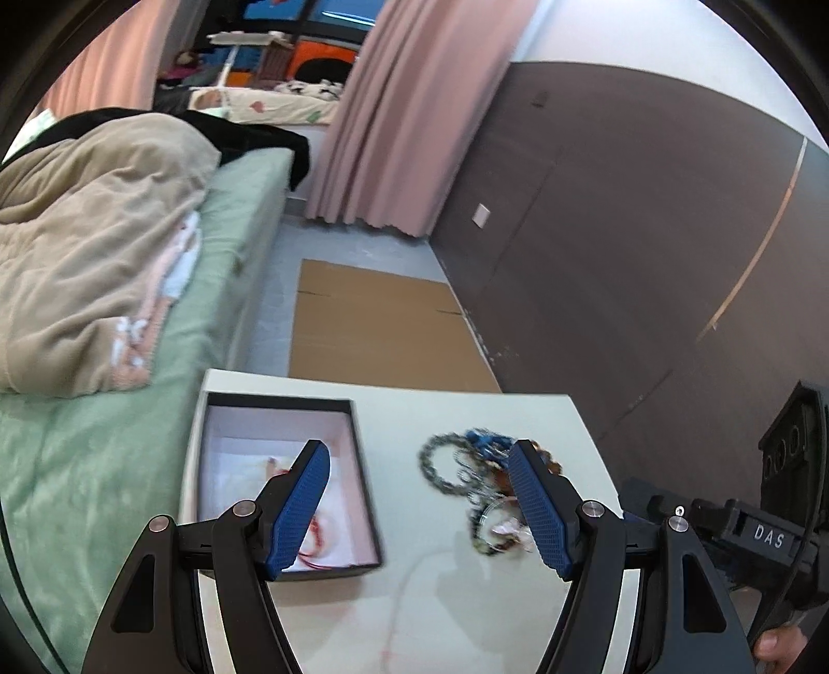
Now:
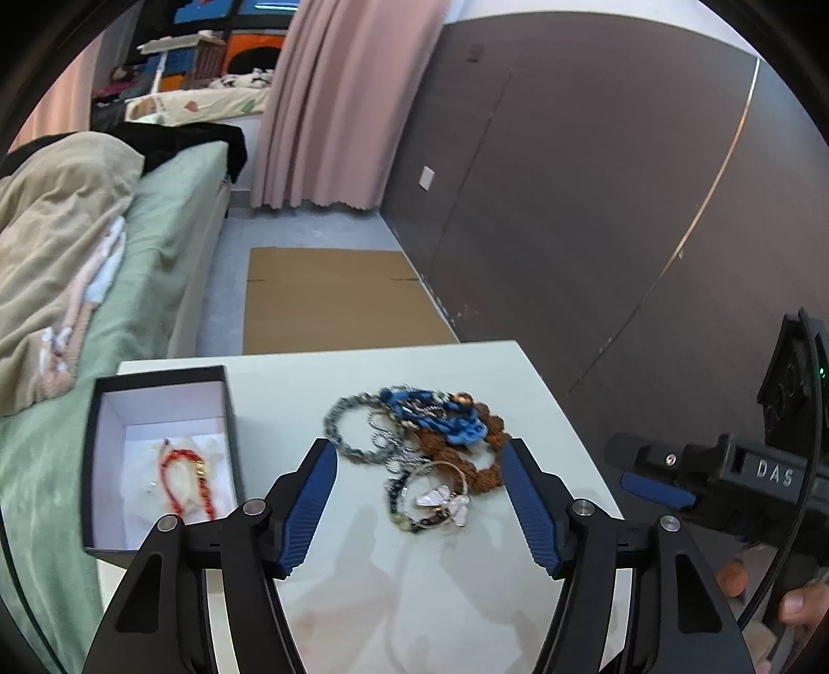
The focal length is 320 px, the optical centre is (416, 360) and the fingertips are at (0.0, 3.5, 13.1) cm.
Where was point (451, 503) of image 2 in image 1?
[520, 532]
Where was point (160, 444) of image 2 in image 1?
[265, 461]
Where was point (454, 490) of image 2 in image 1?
[521, 521]
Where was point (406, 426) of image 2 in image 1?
[489, 466]
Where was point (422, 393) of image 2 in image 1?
[502, 438]
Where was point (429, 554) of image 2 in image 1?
[500, 573]
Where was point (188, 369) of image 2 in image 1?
[313, 399]
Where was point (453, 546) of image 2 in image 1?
[520, 568]
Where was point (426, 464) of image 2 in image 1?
[502, 499]
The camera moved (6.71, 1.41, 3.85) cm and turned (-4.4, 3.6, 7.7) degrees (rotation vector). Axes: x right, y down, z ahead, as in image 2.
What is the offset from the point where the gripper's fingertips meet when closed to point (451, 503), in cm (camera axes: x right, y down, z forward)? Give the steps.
In image 1: (520, 532)
Lens distortion: too large to triangulate
Depth by eye ≈ 21.2 cm
Right of the camera ≈ 2.4 cm
Down from the camera ≈ 10.2 cm
From the fingertips = (right, down, depth) - fingertips = (2.4, 10.2, 21.2) - (0.0, 3.5, 13.1) = (2.4, 6.7, 8.1) cm
Between the fingers? no
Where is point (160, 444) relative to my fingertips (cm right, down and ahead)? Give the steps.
In image 1: (265, 461)
Lens distortion: too large to triangulate
Depth by eye ≈ 16.6 cm
Right of the camera ≈ -18.1 cm
Down from the camera ≈ 5.9 cm
From the fingertips = (right, down, depth) - fingertips = (-18.1, 5.9, 16.6) - (0.0, 3.5, 13.1) = (-18.1, 2.4, 3.5) cm
Between the fingers? no
